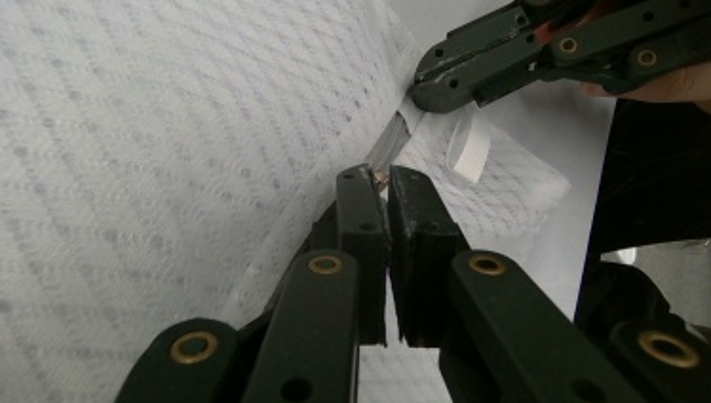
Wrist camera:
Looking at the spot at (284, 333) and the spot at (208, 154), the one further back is the spot at (208, 154).
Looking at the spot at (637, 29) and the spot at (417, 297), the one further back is the spot at (637, 29).
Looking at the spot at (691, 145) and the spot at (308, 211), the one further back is the spot at (691, 145).
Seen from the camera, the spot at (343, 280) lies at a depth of 68 mm.
